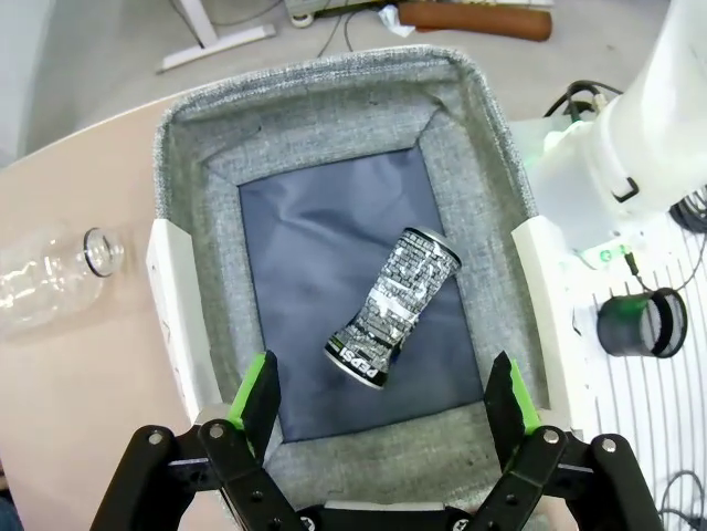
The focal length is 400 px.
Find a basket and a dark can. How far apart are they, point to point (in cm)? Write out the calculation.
Basket: pixel (333, 89), depth ≈ 26.2 cm
Dark can: pixel (394, 306), depth ≈ 26.3 cm
Offset in the image plane ≈ 15.7 cm
Depth offset = 26.3 - 26.2 = 0.1 cm
Total distance = sqrt(offset in the image plane^2 + depth offset^2) = sqrt(15.7^2 + 0.1^2) = 15.7 cm
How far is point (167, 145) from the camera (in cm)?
22.8
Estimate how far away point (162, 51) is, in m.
1.288
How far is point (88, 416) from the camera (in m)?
0.297
